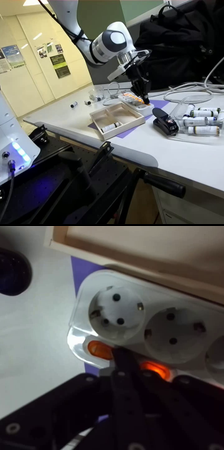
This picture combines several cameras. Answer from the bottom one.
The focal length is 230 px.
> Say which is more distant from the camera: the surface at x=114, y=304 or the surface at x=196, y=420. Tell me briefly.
The farther one is the surface at x=114, y=304.
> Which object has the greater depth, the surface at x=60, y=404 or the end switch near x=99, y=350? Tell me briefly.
My answer is the end switch near x=99, y=350.
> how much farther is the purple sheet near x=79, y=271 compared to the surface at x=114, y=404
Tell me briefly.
The purple sheet near x=79, y=271 is farther by 10.2 cm.
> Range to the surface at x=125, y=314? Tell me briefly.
The surface at x=125, y=314 sits about 17.9 cm away.
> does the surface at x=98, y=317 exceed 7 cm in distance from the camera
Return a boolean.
true
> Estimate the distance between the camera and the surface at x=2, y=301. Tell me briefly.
The camera is 21.8 cm from the surface at x=2, y=301.
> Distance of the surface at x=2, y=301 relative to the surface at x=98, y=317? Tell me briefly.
Looks like 10.9 cm.
